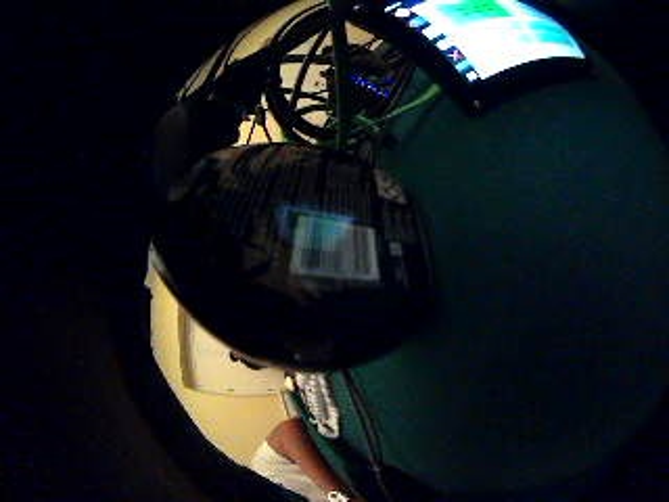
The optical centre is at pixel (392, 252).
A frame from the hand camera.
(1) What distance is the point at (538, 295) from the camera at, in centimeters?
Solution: 5.6 cm
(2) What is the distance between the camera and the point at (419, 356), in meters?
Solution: 0.101 m
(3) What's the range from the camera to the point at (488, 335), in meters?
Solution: 0.071 m
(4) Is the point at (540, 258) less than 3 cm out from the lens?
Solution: No
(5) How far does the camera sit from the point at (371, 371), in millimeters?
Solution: 137 mm
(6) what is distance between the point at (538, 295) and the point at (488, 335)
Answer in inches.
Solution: 1.3 in
